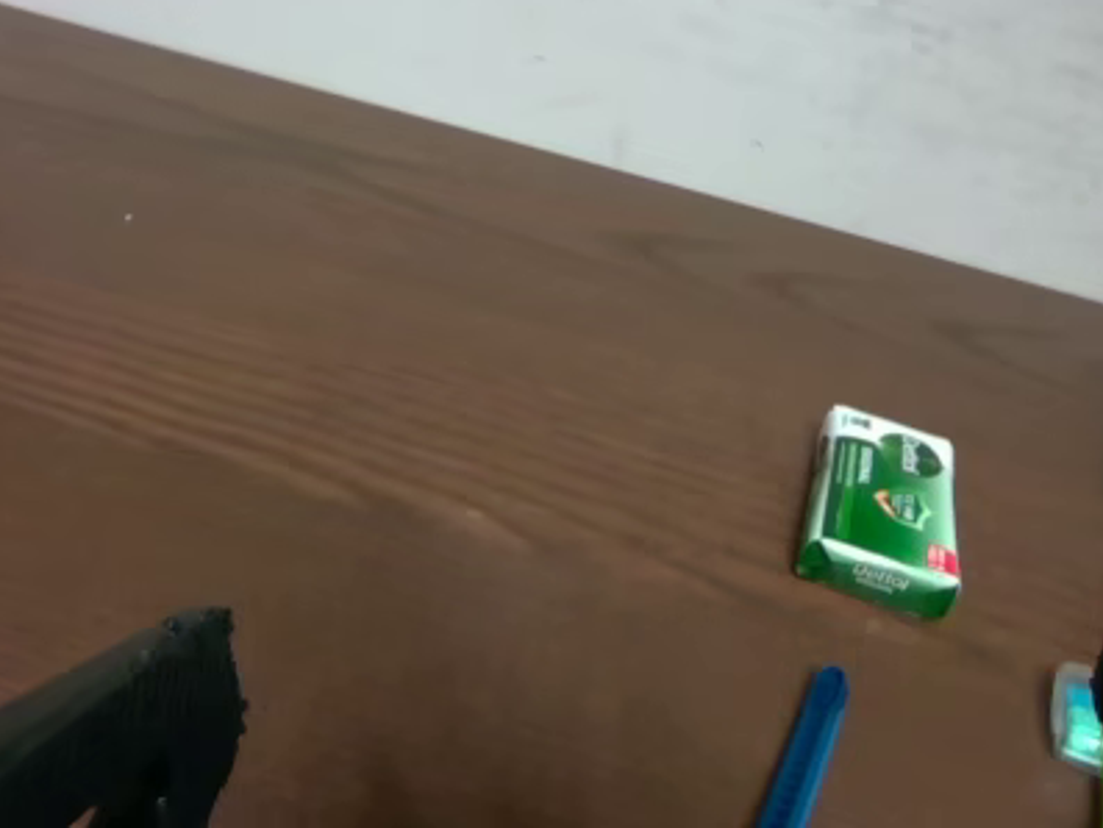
The soap bar seen at (876, 540): how wide?
5.5 cm.
What depth would a depth sensor at the camera report for the soap bar seen at (876, 540)?
33.1 cm.
